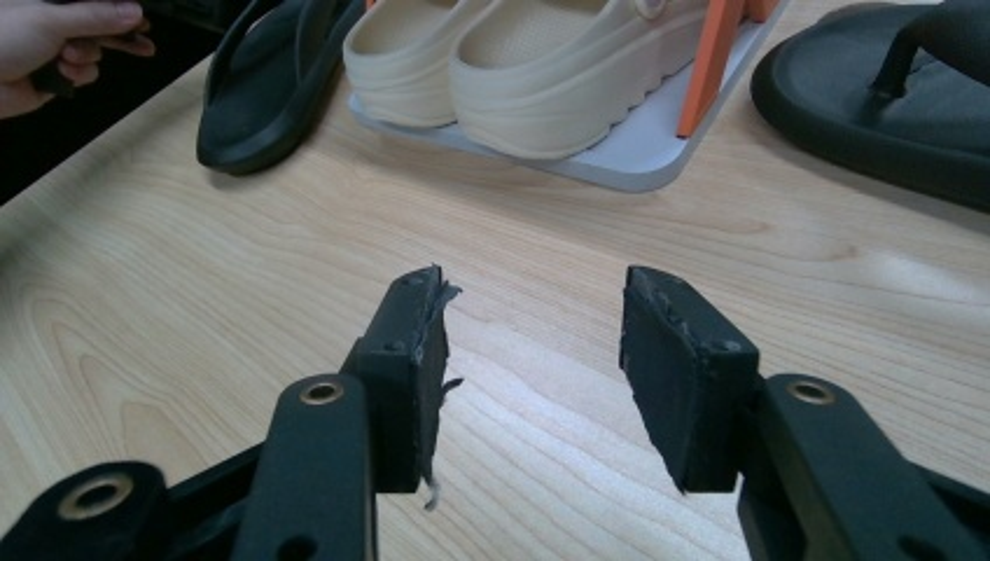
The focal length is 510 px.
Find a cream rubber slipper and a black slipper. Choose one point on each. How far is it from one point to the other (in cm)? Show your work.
Cream rubber slipper: at (559, 61), depth: about 23.0 cm
Black slipper: at (886, 113), depth: about 21.6 cm
Difference in the image plane: about 14.2 cm
Depth difference = 23.0 - 21.6 = 1.4 cm
Distance = sqrt(difference in the image plane^2 + depth difference^2) = sqrt(14.2^2 + 1.4^2) = 14.3 cm
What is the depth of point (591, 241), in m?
0.24
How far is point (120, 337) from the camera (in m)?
0.29
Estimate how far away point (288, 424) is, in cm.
6.4
